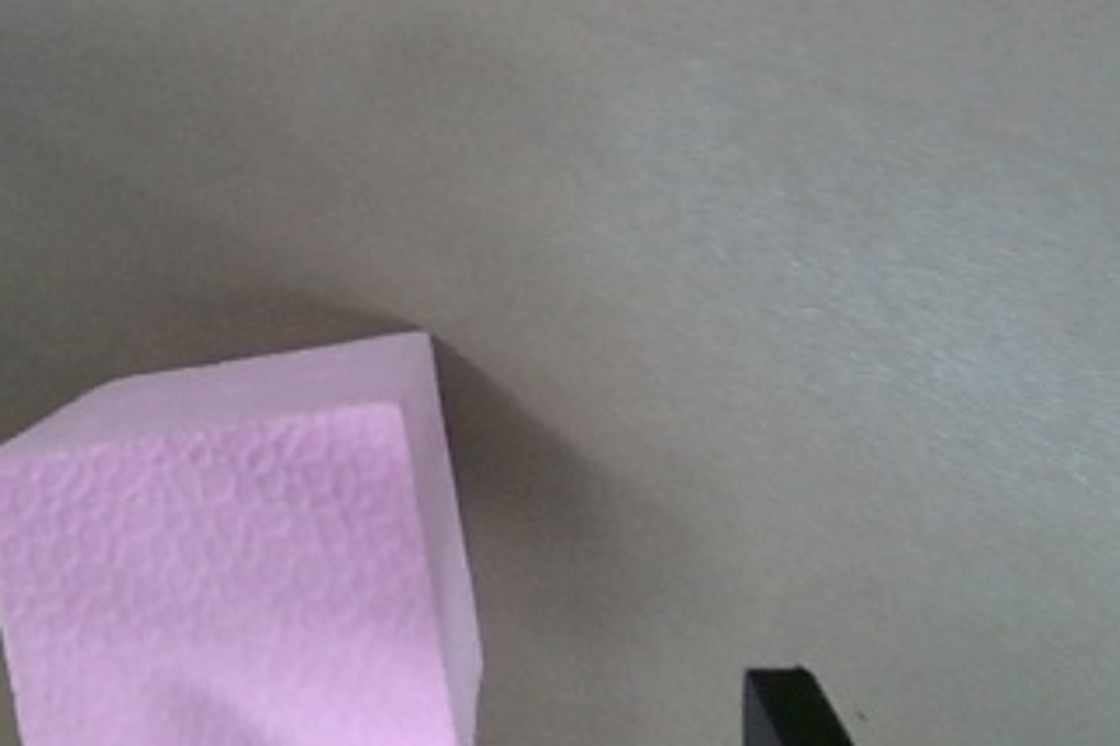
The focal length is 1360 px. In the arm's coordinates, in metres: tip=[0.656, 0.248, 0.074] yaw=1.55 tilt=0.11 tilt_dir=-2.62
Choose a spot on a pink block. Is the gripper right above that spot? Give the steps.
Pink block: at (239, 653)
Going straight down, the gripper lands at: (357, 666)
Gap right in the picture ~ -0.015 m
Gap up in the picture ~ 0.002 m
Picture right, in the arm's axes = (cos(yaw), sin(yaw)) = (cos(1.55), sin(1.55)) = (0.021, 1.000)
Picture up, in the arm's axes = (-sin(yaw), cos(yaw)) = (-1.000, 0.021)
Move = gap right * picture right + gap up * picture up = -0.015 * (0.021, 1.000) + 0.002 * (-1.000, 0.021) = (-0.002, -0.015) m
New position = tip + move = (0.656, 0.248) + (-0.002, -0.015) = (0.654, 0.233) m
Distance to move = sqrt((-0.002)**2 + (-0.015)**2) = 0.015 m
Lined up (within 0.02 m)? 0.015 < 0.02, so yes
